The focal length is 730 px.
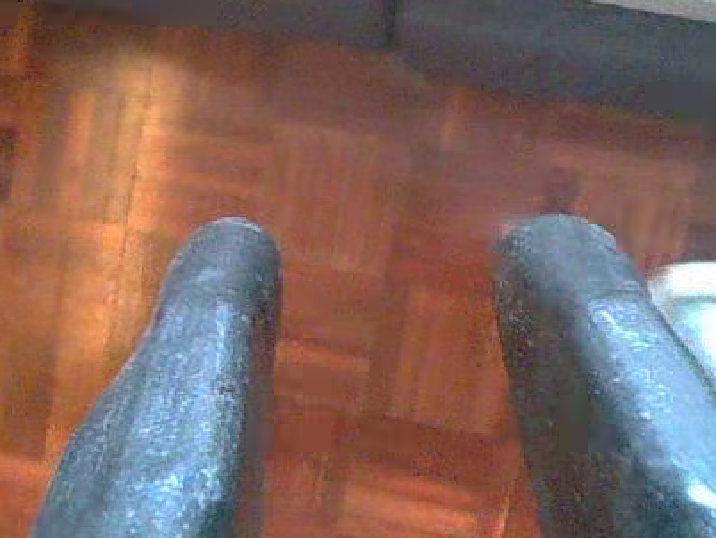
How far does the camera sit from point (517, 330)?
8.9 centimetres

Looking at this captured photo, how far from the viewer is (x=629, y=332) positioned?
7.1 centimetres

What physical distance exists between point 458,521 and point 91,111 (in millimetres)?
549

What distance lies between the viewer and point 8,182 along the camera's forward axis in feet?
2.38

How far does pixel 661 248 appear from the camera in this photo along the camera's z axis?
681 millimetres

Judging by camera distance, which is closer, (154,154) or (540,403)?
(540,403)

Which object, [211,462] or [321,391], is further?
[321,391]

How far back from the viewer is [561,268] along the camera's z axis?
0.08m

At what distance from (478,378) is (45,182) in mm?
475

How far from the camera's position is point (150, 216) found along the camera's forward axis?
716 mm

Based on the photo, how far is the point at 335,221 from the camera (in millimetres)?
703

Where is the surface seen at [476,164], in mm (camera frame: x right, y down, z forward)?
(112, -98, 681)

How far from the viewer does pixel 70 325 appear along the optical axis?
0.74 meters

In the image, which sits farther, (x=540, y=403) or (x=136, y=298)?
(x=136, y=298)

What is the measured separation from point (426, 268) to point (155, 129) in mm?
299

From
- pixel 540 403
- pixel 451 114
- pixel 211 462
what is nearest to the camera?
pixel 211 462

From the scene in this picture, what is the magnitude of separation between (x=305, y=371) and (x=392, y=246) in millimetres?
153

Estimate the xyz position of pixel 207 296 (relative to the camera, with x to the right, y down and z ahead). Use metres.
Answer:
(-0.016, 0.003, 0.075)

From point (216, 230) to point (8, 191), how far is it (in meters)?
0.73

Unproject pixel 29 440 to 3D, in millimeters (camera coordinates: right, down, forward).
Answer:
(-354, 185, 778)

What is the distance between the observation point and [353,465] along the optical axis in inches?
29.16

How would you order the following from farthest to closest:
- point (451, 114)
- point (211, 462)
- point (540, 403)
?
point (451, 114)
point (540, 403)
point (211, 462)

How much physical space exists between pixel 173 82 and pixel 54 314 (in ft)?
0.89
